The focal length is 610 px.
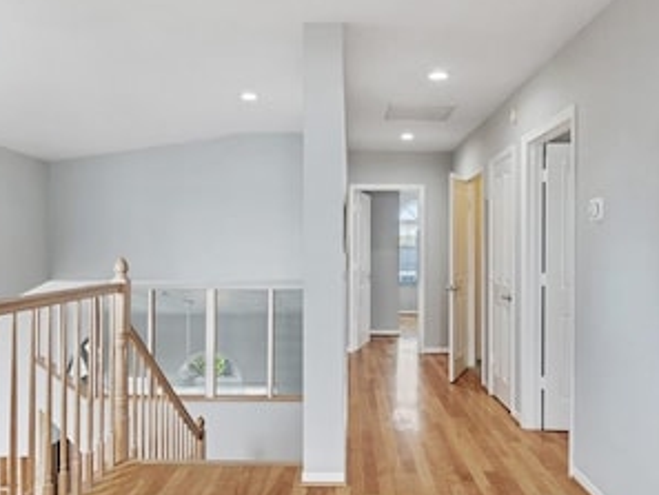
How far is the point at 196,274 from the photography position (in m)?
7.23

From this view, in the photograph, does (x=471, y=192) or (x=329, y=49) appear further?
(x=471, y=192)

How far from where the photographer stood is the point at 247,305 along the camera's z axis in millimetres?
5714

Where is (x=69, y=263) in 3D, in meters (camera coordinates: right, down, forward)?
(-3.06, 0.18, 7.32)

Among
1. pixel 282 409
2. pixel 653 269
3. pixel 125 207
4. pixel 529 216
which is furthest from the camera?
pixel 125 207

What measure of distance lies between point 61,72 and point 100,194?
10.8 ft

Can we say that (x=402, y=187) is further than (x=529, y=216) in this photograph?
Yes

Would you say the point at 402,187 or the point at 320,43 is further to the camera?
the point at 402,187

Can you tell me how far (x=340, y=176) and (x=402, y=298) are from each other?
738 cm

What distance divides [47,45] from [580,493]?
3854 mm

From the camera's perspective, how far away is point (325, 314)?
3.18 meters

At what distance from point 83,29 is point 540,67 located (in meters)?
2.83

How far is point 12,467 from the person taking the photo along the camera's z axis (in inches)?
95.1

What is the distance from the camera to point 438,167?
25.0 feet

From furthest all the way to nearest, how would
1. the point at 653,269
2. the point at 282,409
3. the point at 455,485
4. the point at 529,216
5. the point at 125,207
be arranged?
the point at 125,207 → the point at 282,409 → the point at 529,216 → the point at 455,485 → the point at 653,269

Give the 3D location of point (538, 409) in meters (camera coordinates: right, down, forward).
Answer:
(1.48, 1.14, 4.28)

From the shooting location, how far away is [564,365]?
4.27 metres

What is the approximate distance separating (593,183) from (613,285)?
568 mm

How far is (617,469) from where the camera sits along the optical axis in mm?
2803

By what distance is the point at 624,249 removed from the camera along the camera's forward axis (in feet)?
9.14

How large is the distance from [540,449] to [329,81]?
103 inches

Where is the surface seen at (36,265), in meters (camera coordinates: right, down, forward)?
(-3.31, 0.20, 7.03)

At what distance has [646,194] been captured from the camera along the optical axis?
257 cm
